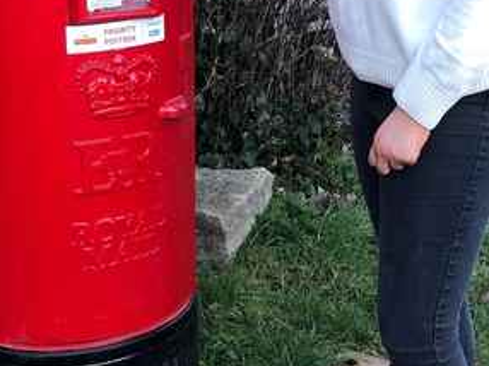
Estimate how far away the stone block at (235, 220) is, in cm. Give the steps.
Endpoints: (225, 168), (225, 264)
Real span ≈ 34.4 cm
Span in the image = 264 - 168 = 96 px
Focal length ≈ 990 px
Distance = focal length × real span / span in the image = 990 × 34.4 / 96 = 354.8 cm
